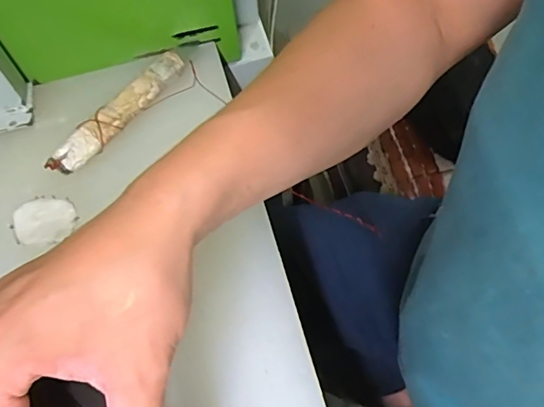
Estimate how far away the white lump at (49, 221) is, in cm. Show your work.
Endpoints: (12, 219), (78, 219)
Real size ~ 5.1 cm
Apparent size = 78 - 12 = 66 px
Focal length ~ 500 px
Depth = focal length * real size / apparent size = 500 * 5.1 / 66 = 38.6 cm
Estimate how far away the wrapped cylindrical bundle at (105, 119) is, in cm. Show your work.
Endpoints: (54, 170), (177, 54)
Real size ~ 14.4 cm
Apparent size = sqrt((177 - 54)**2 + (170 - 54)**2) = 169 px
Depth = focal length * real size / apparent size = 500 * 14.4 / 169 = 42.6 cm
